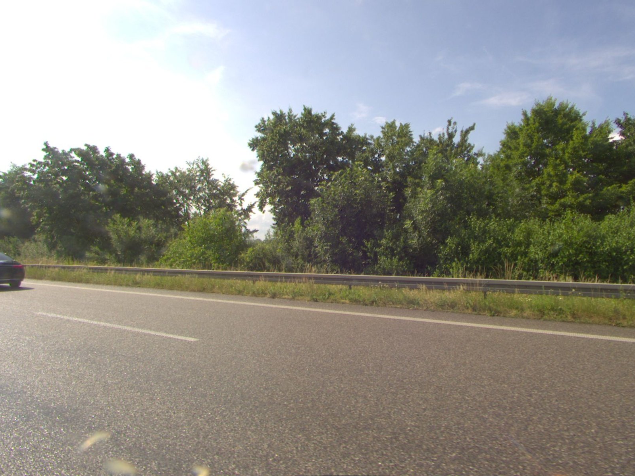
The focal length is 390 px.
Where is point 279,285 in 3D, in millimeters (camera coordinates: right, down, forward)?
(-1283, 1569, 13470)

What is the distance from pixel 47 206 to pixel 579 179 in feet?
112

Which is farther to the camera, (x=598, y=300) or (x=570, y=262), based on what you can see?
(x=570, y=262)

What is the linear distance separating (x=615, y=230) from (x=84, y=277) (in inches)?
860

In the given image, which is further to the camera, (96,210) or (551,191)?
(96,210)

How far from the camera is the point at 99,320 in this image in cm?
879

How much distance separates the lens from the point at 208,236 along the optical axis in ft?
63.6

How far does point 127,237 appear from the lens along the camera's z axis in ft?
78.8

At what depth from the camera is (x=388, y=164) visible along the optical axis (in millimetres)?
19788

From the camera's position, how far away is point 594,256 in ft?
34.8

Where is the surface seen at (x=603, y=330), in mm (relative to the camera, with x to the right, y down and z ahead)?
(5481, 1708, 7094)

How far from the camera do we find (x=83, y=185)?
3185cm

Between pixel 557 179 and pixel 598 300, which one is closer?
pixel 598 300

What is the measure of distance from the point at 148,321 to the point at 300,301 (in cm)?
450

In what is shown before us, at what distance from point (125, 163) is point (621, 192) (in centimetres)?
3081

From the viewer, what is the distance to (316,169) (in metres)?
22.6

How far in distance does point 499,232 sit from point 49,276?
22273 millimetres

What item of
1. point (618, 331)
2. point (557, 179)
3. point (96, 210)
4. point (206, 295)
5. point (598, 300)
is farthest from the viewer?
point (96, 210)

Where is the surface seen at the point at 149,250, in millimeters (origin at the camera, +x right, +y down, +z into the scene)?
(-10253, 772, 24512)

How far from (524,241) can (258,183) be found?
1499 centimetres

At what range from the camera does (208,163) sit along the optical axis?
3554cm

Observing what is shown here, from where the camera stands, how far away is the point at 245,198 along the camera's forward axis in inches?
1482

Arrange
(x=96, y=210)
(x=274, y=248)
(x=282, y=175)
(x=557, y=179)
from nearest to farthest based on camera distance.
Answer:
(x=557, y=179)
(x=274, y=248)
(x=282, y=175)
(x=96, y=210)
